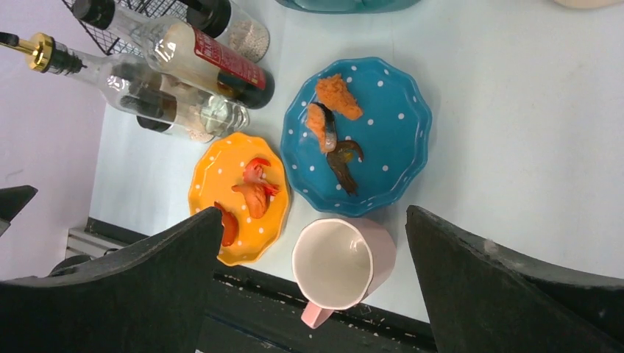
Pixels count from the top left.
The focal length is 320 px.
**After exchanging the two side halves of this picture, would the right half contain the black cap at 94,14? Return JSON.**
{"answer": "yes"}

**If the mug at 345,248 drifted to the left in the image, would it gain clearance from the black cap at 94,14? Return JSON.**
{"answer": "no"}

